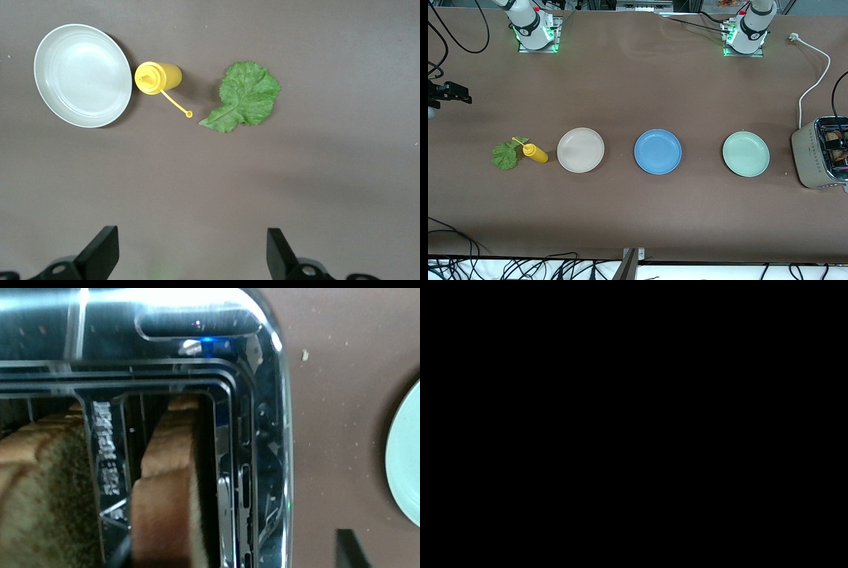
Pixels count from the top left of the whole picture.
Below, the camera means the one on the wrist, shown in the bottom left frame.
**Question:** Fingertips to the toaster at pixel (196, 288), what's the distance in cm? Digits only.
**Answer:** 11

